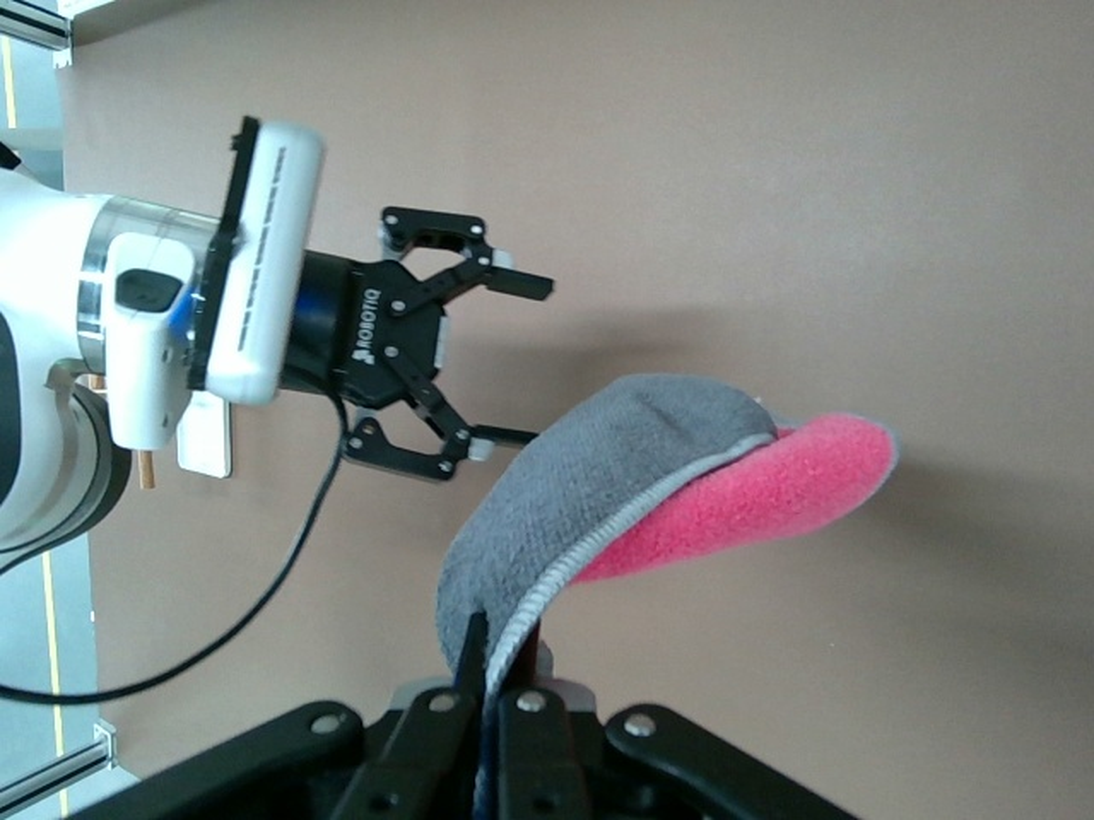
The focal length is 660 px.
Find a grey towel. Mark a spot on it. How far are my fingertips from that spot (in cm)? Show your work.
Where the fingertips would meet: at (507, 653), depth: about 16.4 cm
Grey towel: at (646, 434), depth: about 17.8 cm
Ahead = object depth - fingertip depth = 17.8 - 16.4 = 1.4 cm
Right of the fingertips: about 3.6 cm
Down from the fingertips: about -5.4 cm
Straight-line distance = sqrt(ahead^2 + right^2 + down^2) = sqrt(1.4^2 + 3.6^2 + (-5.4)^2) = 6.6 cm
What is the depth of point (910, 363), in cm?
46.8
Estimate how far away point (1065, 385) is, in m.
0.423
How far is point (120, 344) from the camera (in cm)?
30.1
